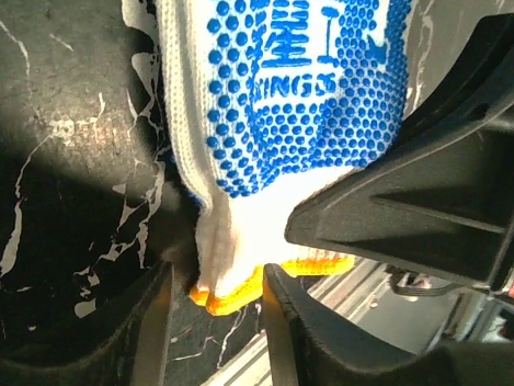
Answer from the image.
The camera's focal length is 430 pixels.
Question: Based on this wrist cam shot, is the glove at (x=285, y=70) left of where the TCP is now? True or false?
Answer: false

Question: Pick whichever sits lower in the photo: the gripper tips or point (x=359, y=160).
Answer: the gripper tips

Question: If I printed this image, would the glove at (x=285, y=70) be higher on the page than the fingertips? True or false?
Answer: true

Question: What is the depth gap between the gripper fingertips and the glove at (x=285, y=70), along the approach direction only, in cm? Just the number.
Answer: 3.7

